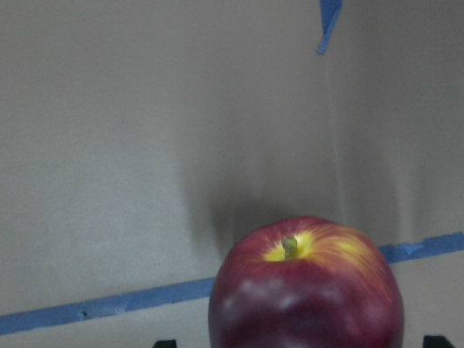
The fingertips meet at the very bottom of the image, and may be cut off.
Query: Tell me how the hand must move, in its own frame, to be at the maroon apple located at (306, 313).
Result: 1 mm right, 24 mm up, 25 mm back.
